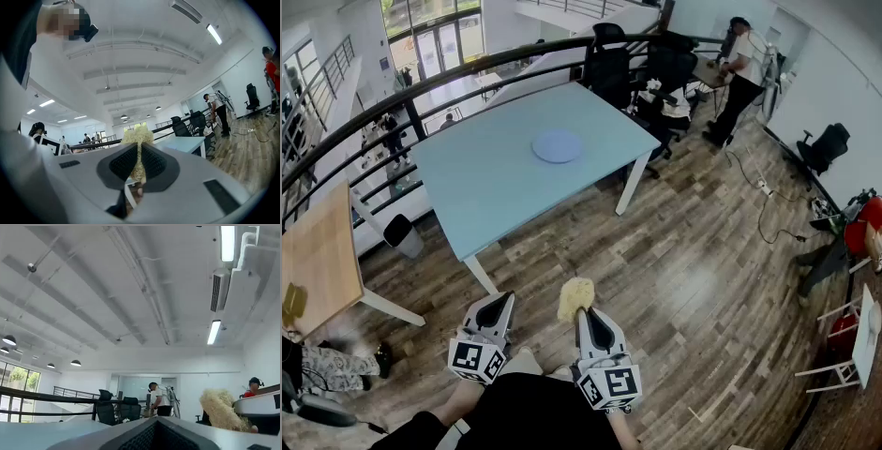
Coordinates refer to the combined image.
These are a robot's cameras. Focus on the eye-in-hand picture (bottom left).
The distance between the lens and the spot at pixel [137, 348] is 5576 millimetres.
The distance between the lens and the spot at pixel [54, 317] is 3974 millimetres.
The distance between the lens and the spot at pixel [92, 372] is 5844 millimetres.
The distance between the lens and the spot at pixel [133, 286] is 2866 millimetres.
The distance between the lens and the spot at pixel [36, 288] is 2639 millimetres.
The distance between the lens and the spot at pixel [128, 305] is 3532 millimetres.
